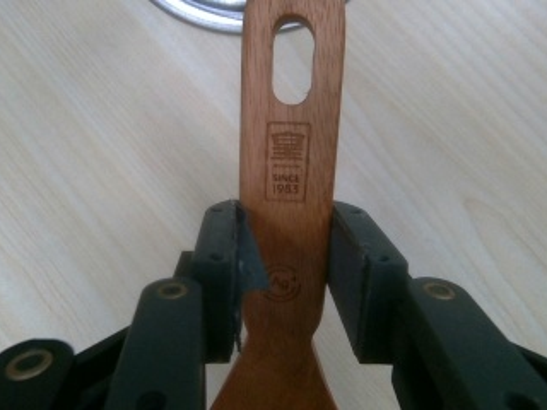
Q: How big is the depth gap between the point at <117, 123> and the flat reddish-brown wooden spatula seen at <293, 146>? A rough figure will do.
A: around 86mm
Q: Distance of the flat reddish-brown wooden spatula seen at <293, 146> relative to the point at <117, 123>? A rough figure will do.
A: around 121mm
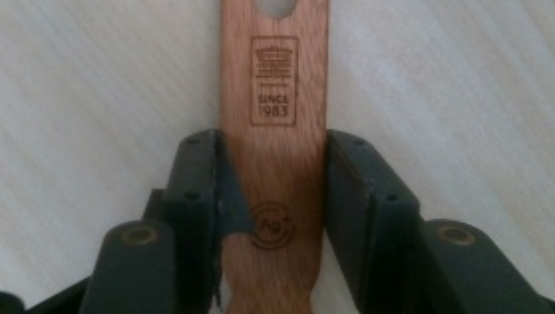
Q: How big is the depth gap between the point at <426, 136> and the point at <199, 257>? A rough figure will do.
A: around 46mm
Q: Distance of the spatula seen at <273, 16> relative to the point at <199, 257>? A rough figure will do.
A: around 52mm
